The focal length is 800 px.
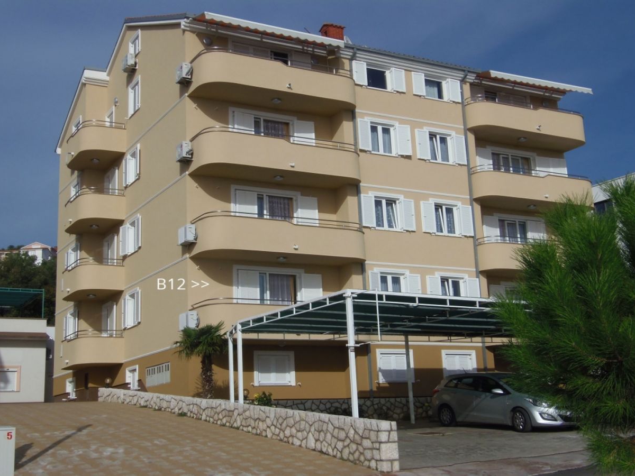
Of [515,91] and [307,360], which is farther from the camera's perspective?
[515,91]

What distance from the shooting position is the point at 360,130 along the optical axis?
3236 cm

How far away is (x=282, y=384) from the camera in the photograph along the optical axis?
95.1ft

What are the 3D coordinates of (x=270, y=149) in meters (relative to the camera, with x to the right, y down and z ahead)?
(-1.71, -3.24, 29.36)

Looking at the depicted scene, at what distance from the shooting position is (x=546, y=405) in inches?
356

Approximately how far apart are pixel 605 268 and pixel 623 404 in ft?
4.51

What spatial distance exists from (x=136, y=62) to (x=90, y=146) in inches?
167

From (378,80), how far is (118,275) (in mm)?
13964

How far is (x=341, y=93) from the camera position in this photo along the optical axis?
31262 mm

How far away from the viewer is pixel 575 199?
9.41 metres

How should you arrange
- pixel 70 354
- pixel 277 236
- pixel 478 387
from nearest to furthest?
pixel 478 387, pixel 277 236, pixel 70 354

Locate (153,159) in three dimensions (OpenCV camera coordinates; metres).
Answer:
(-6.67, -3.18, 32.65)

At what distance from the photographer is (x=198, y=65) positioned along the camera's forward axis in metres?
29.3

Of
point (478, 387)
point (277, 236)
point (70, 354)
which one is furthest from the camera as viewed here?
point (70, 354)

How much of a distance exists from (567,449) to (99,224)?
24.2 metres

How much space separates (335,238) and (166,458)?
13826 millimetres

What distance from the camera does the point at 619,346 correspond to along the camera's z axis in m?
7.96

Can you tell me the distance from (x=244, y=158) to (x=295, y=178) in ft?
8.65

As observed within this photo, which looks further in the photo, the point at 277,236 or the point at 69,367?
the point at 69,367

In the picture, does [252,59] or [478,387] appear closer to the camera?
[478,387]

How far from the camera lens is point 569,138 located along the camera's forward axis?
3660 cm

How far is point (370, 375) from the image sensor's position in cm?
3018

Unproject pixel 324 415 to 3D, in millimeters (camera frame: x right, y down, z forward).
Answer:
(149, 3997, 18097)
